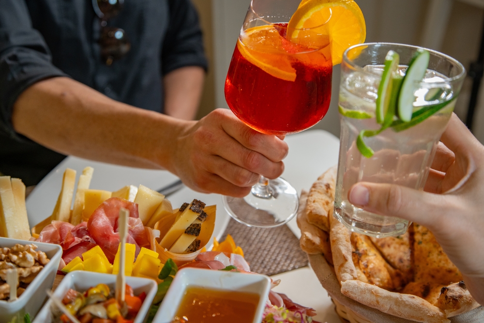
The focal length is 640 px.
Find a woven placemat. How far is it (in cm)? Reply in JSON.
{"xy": [268, 247], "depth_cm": 74.0}
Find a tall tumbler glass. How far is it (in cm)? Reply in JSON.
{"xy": [395, 140], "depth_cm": 49.3}
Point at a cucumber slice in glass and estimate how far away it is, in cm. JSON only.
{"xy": [386, 88], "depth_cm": 45.3}
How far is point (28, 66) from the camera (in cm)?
90.1
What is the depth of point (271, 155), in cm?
66.9
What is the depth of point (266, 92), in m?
0.602
